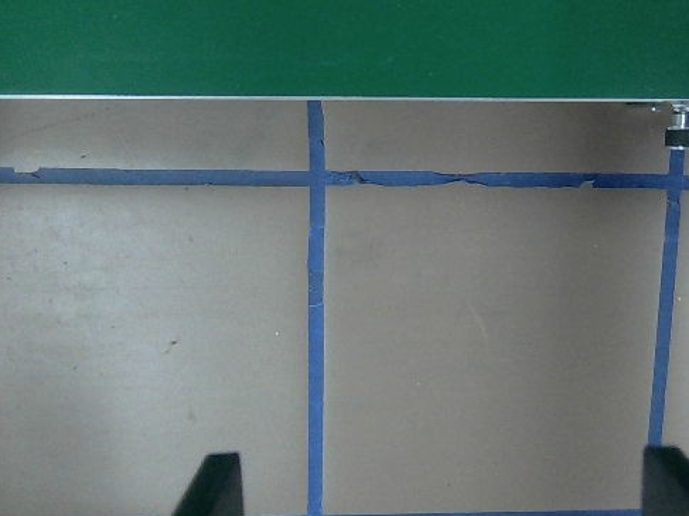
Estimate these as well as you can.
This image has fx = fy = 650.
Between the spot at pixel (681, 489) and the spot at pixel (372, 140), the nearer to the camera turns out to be the spot at pixel (681, 489).
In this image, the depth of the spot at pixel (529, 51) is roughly 0.330 meters.
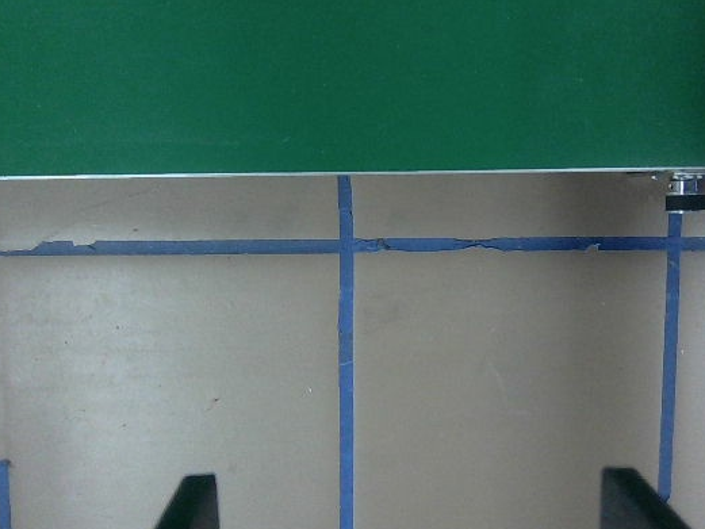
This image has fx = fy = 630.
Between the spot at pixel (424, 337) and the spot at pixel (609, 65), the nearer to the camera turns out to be the spot at pixel (609, 65).
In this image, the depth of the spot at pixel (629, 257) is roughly 0.442 meters.
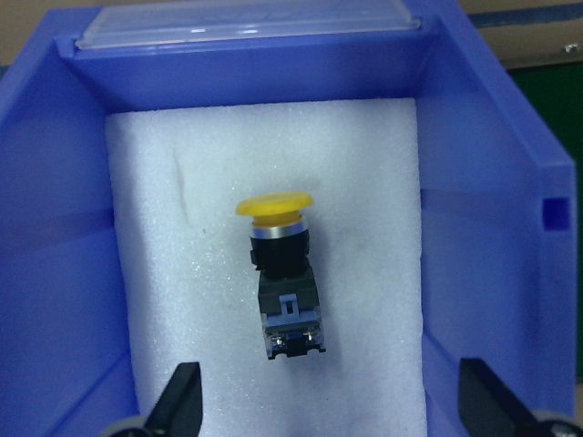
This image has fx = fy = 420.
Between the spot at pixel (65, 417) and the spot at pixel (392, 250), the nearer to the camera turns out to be the spot at pixel (65, 417).
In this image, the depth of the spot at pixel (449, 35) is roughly 0.190 meters.
